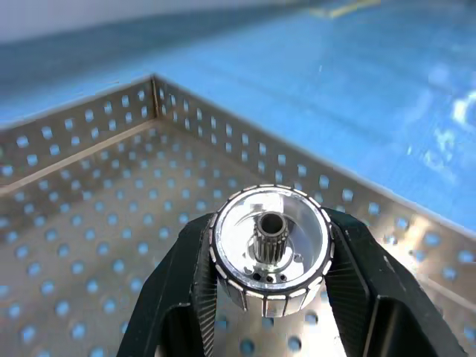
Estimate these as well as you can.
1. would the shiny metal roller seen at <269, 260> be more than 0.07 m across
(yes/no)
No
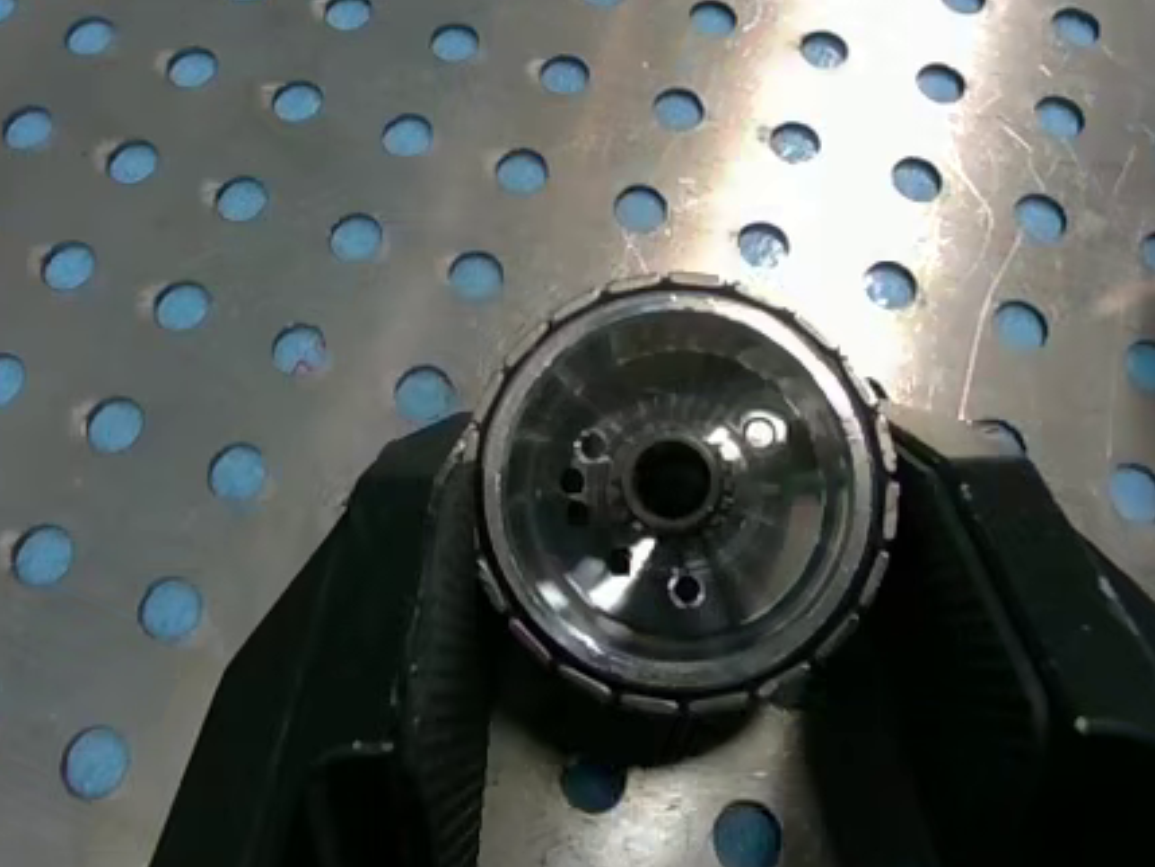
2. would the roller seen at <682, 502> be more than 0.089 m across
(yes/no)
No
